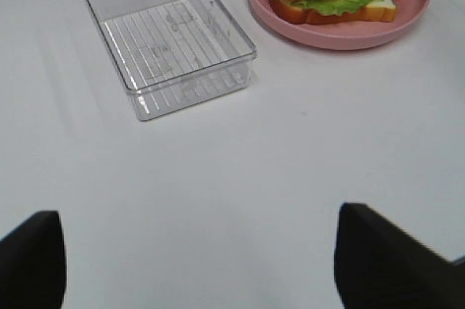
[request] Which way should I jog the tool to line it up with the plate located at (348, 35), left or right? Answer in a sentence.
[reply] With the gripper as reference, the plate located at (348, 35) sits to the right.
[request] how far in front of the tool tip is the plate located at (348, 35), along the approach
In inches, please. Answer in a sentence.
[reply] Ignoring sideways offset, the plate located at (348, 35) is ahead of the fingertips along the gripper's axis by 16.0 in.
